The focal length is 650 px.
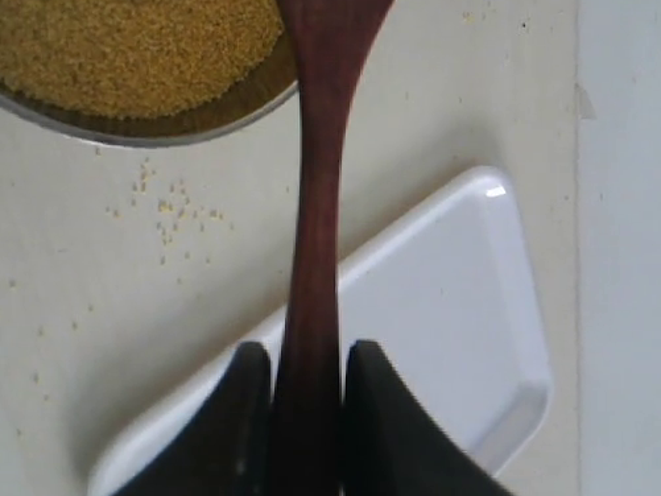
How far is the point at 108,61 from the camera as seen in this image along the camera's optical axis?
17.8 centimetres

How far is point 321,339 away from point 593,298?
37.7 centimetres

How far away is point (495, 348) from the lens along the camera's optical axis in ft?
1.31

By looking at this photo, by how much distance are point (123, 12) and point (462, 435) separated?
0.31m

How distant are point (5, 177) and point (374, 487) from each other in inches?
6.95

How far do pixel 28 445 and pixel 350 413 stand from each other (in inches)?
7.10

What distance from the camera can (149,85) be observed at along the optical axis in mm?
186

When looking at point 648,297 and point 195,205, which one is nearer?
point 195,205

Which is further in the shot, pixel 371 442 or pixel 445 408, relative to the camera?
pixel 445 408

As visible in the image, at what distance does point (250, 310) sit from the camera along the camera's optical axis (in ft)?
0.93

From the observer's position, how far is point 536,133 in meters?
0.38

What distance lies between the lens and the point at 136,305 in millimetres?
249

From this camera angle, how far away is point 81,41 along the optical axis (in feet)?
0.57

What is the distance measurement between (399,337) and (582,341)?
0.18 meters

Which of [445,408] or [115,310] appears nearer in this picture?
[115,310]

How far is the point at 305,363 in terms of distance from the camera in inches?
4.06

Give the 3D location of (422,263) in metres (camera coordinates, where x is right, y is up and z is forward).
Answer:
(0.048, -0.008, 0.342)

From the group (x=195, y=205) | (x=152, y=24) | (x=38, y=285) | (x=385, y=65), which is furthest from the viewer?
(x=385, y=65)

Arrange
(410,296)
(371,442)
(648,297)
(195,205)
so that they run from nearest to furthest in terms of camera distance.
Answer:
(371,442) < (195,205) < (410,296) < (648,297)

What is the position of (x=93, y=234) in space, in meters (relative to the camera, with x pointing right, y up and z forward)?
(-0.085, 0.005, 0.231)

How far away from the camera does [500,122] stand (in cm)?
35.6

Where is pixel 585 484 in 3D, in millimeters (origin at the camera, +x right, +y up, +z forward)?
(190, -176, 506)

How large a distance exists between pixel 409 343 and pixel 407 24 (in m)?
0.16
